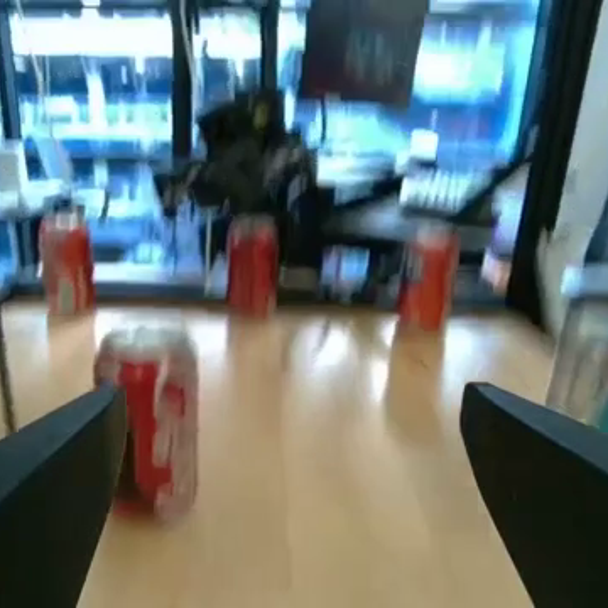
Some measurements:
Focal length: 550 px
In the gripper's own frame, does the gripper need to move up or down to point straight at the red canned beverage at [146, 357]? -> Shift down.
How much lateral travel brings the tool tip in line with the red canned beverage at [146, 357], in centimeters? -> It's 6.5 cm left.
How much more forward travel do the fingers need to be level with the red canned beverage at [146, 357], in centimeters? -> 19.3 cm along the approach axis.
